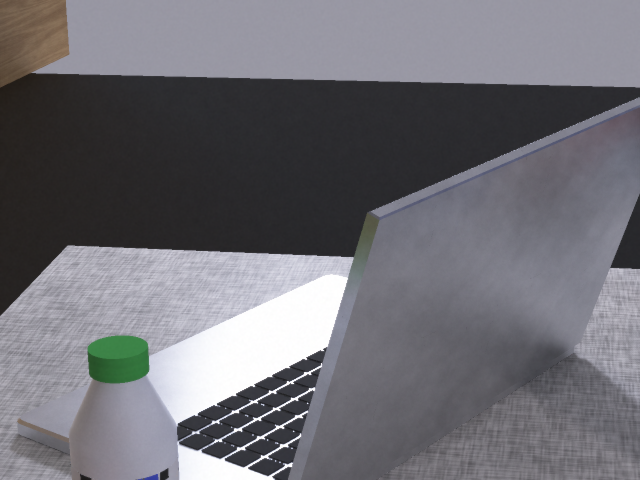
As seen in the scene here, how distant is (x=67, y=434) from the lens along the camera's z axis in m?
0.986

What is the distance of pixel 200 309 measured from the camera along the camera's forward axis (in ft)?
4.004

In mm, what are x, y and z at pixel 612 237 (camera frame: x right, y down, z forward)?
(201, -2, 1066)

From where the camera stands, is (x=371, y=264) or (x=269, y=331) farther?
(x=269, y=331)

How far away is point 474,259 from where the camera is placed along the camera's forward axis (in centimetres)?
89.4

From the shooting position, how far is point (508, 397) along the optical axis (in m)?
1.058

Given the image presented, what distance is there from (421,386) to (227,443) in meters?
0.132

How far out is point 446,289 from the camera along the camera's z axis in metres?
0.884

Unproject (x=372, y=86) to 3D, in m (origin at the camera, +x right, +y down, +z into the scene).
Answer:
(0.178, -0.522, 5.265)

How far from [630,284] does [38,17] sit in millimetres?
4556

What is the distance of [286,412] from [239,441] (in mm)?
52

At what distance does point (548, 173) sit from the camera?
91.6 cm

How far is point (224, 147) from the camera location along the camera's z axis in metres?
4.562

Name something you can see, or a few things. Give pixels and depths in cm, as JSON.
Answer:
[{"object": "bottle", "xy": [122, 418], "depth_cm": 76.0}]

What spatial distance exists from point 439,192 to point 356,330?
0.085 metres

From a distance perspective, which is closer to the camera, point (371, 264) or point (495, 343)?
point (371, 264)

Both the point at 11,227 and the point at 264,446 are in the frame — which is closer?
the point at 264,446

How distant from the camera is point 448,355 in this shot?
3.074ft
